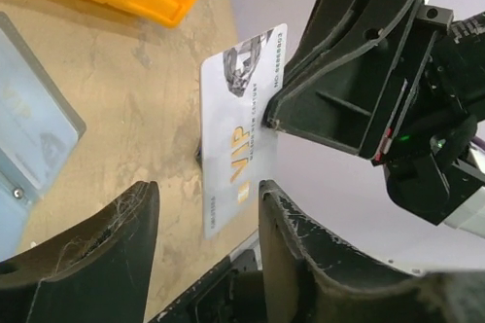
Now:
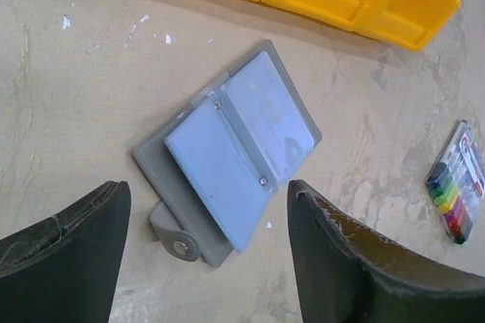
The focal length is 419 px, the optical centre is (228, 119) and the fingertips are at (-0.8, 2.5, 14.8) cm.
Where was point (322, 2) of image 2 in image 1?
out of view
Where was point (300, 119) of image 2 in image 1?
[58, 109]
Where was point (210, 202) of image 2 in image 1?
out of view
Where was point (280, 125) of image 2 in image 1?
[31, 120]
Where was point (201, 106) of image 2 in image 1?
out of view
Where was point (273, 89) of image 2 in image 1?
[16, 76]
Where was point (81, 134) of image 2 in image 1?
out of view
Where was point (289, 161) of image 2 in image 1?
[49, 162]
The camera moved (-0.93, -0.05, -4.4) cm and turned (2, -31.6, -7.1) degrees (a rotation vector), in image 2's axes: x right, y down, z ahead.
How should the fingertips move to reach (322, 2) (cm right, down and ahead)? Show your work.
Match in image 1: out of view, so can't triangulate
Depth by eye ~ 35.1 cm
Right of the camera = (x - centre x) * depth / focal length = (322 - 228) * 35.1 / 419 = 7.9 cm
Down from the camera = (y - centre y) * depth / focal length = (2 - 119) * 35.1 / 419 = -9.8 cm
Offset = (right, down, depth) - fingertips = (7.9, -9.8, 35.1) - (-0.8, 2.5, 14.8) = (8.7, -12.3, 20.3) cm
If I closed now, would that point be between the fingertips? no
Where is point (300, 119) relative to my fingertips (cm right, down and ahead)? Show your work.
Match in image 1: (58, 109)
Lens distortion: small
Corrected for the turn = (58, 109) rotated by (-2, 31.6, 7.1) degrees = (299, 119)
Disparity in x = 299 - 300 = -1 px, too small to triangulate
Depth by eye ~ 35.8 cm
Right of the camera = (x - centre x) * depth / focal length = (300 - 228) * 35.8 / 419 = 6.2 cm
Down from the camera = (y - centre y) * depth / focal length = (119 - 119) * 35.8 / 419 = 0.0 cm
Offset = (right, down, depth) - fingertips = (6.2, 0.0, 35.8) - (-0.8, 2.5, 14.8) = (7.0, -2.5, 21.0) cm
If I closed now, would that point be between the fingertips? no
